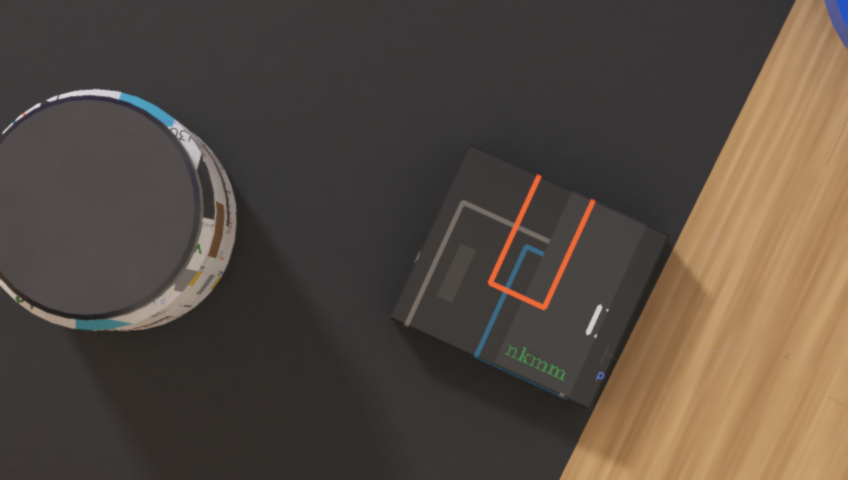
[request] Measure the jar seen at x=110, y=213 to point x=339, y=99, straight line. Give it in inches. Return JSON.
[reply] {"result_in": 6.1}
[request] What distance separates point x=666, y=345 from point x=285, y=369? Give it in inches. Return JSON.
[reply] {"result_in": 6.0}
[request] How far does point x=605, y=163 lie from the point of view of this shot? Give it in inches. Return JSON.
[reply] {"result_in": 42.7}
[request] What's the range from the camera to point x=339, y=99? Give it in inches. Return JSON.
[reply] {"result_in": 42.8}
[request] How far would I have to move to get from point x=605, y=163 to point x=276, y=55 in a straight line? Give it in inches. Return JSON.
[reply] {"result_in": 5.5}
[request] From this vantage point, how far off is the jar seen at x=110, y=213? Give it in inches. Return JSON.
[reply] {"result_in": 37.9}
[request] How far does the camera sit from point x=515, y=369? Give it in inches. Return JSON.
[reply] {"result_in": 41.5}
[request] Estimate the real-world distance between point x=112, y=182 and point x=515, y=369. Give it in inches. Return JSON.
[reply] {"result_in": 7.4}
